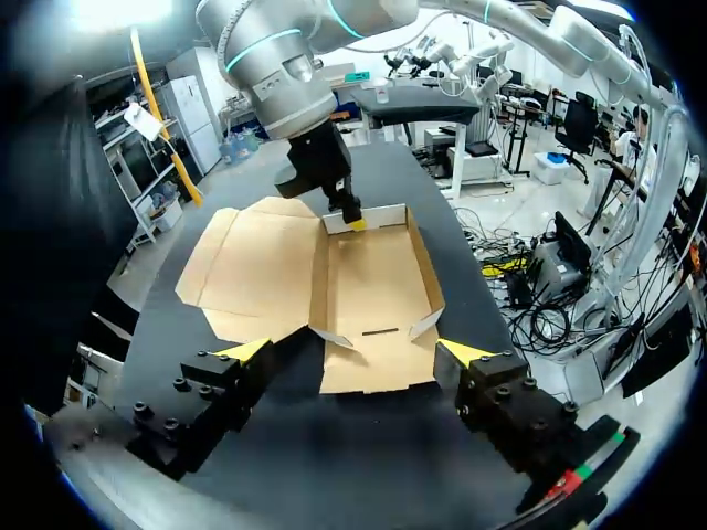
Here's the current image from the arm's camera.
* **nearest to cam (the surface at (529, 258)|the surface at (243, 379)):** the surface at (243, 379)
* **lens-to-surface at (351, 367) distance:** 241 mm
* **the surface at (197, 145)–the surface at (351, 367) distance:** 4246 mm
* **measured depth of the surface at (197, 145):** 2891 mm
* **the surface at (367, 83) observed depth:** 3339 mm
* **deeper of the surface at (481, 202) and the surface at (338, 304):** the surface at (481, 202)
